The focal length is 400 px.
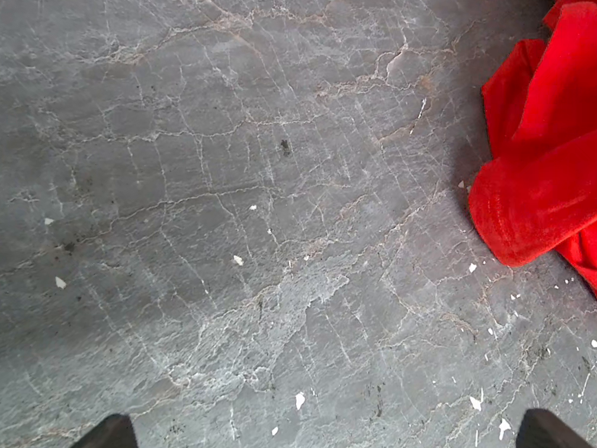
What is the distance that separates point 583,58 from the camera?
226 mm

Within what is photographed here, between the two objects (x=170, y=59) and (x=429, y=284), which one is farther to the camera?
(x=429, y=284)

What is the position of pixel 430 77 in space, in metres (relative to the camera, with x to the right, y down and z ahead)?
(0.097, -0.100, 0.280)

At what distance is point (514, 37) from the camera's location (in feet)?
1.096

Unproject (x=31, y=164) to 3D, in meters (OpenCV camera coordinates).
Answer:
(-0.110, -0.023, 0.175)

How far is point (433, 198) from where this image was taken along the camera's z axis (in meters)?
0.253

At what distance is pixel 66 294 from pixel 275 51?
6.28 inches

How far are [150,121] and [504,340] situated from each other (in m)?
0.239

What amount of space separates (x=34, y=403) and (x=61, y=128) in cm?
10.4

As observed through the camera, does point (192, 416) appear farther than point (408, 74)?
No

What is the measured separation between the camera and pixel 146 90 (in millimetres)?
200

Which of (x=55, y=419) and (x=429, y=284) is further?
(x=429, y=284)

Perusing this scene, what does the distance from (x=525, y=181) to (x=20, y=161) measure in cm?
25.9

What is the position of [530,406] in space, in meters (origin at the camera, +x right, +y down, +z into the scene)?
(0.147, 0.108, 0.242)

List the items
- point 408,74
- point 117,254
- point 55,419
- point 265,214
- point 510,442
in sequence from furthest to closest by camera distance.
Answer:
point 408,74
point 510,442
point 265,214
point 117,254
point 55,419

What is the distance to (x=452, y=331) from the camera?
23.4 centimetres

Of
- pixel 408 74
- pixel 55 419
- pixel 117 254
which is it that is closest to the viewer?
pixel 55 419

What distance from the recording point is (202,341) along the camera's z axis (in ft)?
0.598

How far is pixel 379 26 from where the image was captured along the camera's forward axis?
0.893 feet

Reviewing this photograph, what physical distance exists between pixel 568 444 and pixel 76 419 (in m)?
0.163

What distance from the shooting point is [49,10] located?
192mm

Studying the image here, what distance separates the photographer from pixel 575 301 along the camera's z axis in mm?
281

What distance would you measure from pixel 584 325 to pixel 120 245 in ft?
1.019
